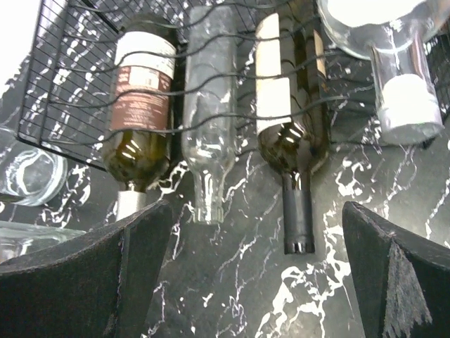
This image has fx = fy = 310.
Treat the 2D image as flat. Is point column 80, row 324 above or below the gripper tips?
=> below
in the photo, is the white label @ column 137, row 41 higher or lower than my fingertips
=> higher
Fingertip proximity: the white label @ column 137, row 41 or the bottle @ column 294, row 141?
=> bottle
